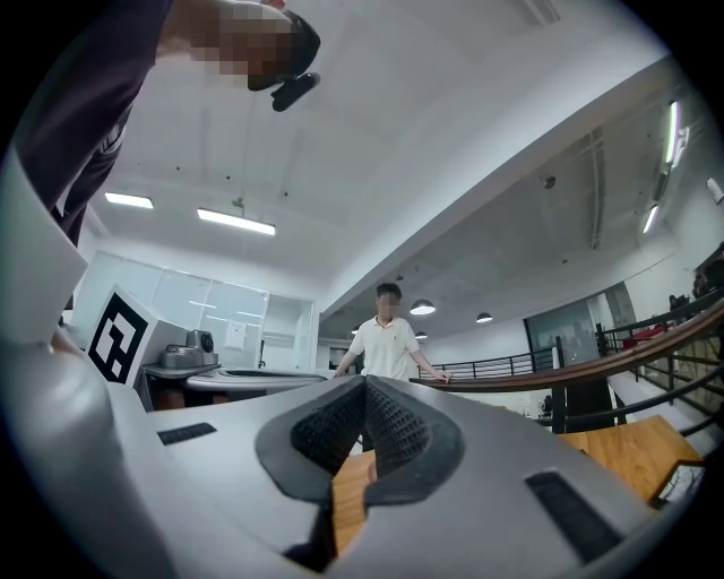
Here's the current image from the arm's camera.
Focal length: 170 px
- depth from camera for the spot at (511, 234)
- Approximately 3.02m.
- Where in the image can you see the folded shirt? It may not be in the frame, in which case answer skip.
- skip
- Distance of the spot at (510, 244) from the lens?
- Roughly 3.29m.
